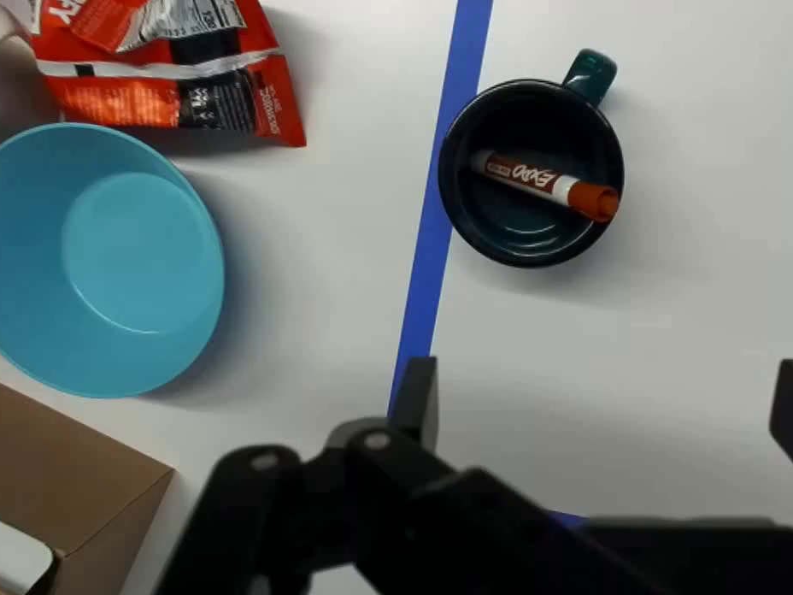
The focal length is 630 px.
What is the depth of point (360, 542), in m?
0.116
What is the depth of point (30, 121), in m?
0.444
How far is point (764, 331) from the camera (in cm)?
45.0
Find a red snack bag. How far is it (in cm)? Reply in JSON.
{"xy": [163, 77], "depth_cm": 39.1}
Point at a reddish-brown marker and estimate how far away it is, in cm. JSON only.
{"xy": [531, 179], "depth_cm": 36.7}
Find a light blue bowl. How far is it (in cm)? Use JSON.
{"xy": [96, 256], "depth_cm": 45.6}
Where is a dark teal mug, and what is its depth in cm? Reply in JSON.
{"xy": [481, 226], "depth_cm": 36.7}
